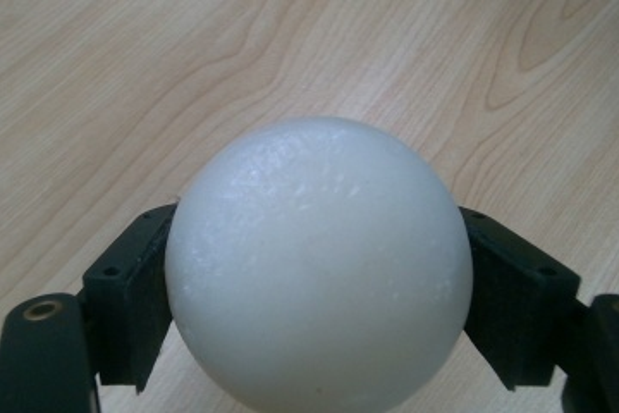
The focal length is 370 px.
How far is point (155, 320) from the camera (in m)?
0.079
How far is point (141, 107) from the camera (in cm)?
18.8
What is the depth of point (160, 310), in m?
0.081
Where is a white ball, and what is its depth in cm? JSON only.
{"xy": [320, 279], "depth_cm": 6.8}
